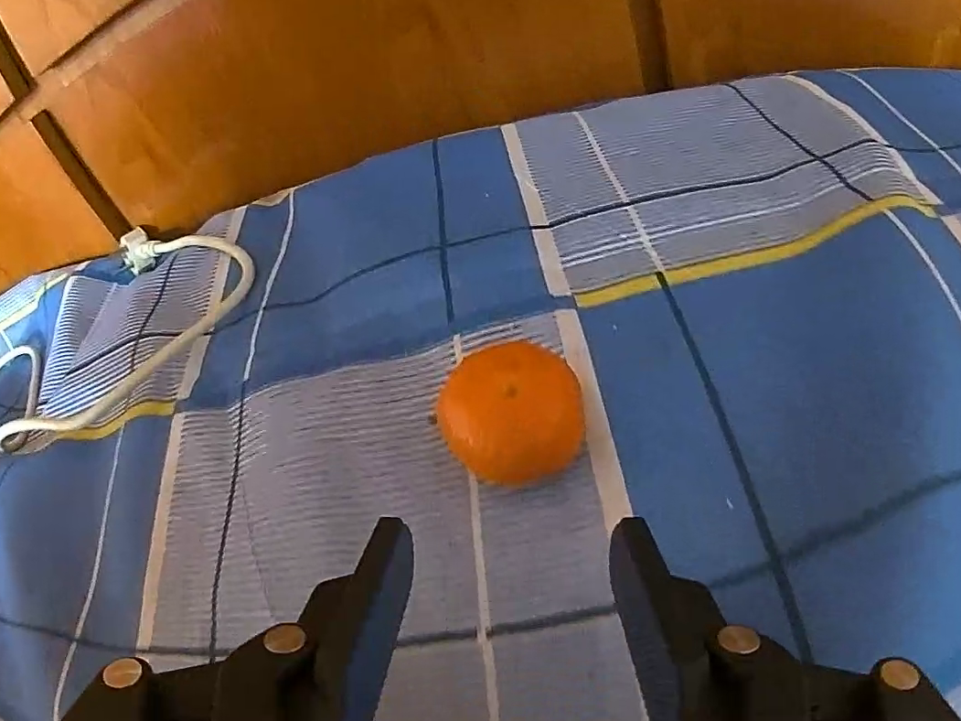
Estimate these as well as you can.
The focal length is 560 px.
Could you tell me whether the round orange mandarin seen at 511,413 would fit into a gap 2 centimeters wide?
no
